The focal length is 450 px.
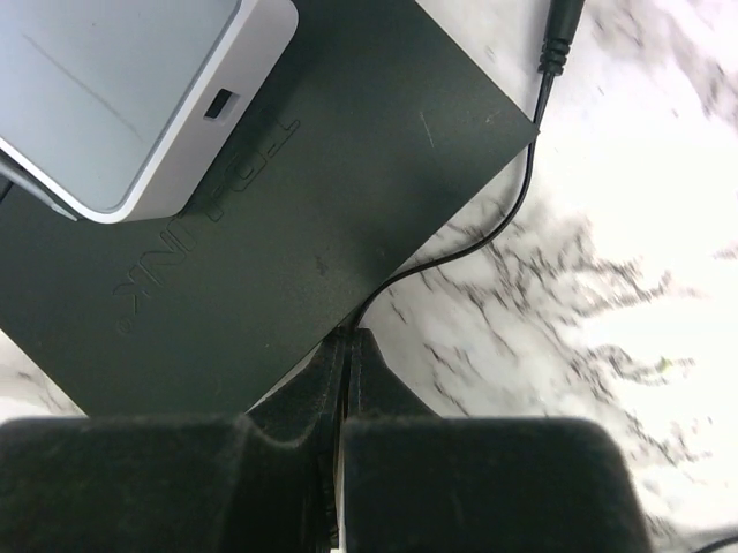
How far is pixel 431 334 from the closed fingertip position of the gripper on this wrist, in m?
0.025

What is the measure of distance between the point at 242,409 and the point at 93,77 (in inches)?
4.12

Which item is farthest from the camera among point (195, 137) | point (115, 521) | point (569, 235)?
point (569, 235)

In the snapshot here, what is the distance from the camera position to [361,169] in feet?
0.421

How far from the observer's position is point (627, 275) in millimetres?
134

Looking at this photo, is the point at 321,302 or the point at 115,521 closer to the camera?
the point at 115,521

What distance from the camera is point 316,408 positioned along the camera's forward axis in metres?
0.083

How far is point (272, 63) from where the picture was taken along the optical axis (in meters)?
0.122

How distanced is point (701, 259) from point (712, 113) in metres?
0.041

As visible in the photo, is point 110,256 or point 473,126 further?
point 110,256

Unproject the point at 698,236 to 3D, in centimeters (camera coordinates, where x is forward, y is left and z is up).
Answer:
(12.9, -9.4, 1.2)

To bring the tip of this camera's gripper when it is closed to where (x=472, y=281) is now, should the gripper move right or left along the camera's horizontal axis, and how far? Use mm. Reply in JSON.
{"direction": "right", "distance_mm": 37}

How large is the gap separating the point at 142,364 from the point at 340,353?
0.079 m

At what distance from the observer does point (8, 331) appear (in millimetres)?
155

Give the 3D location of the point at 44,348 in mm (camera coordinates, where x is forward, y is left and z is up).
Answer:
(155, 114, -24)

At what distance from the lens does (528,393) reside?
0.483 feet

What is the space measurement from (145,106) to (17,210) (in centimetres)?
7.8

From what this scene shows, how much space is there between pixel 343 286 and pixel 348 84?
2.25 inches

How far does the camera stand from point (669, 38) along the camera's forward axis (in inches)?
4.74

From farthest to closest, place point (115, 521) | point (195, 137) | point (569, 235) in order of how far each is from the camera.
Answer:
point (569, 235) → point (195, 137) → point (115, 521)

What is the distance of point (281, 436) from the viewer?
68 millimetres

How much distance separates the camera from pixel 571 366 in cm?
14.3

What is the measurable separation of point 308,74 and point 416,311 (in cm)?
7.8

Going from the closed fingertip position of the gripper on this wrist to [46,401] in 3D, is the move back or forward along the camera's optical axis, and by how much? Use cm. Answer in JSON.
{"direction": "forward", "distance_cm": 3.6}

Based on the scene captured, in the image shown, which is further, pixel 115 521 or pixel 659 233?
pixel 659 233

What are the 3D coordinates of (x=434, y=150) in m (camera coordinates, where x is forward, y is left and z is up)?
(0.124, -0.017, 0.036)

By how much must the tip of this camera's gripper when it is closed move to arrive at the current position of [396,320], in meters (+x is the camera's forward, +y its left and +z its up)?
(0.001, -0.014, 0.006)
